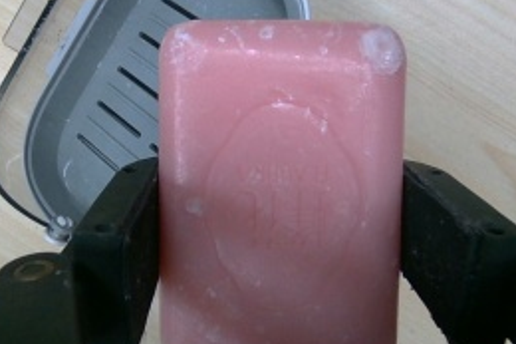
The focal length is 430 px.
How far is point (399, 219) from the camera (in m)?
0.088
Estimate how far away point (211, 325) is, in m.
0.087
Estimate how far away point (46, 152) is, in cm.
18.0
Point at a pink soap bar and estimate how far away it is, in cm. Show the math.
Location: (282, 98)
Opposite edges: (161, 197), (399, 197)
Size in pixels = 399 - 161 = 238 px
Physical size ≈ 4.8 cm
Depth = focal length × physical size / size in pixels = 430 × 4.8 / 238 = 8.7 cm
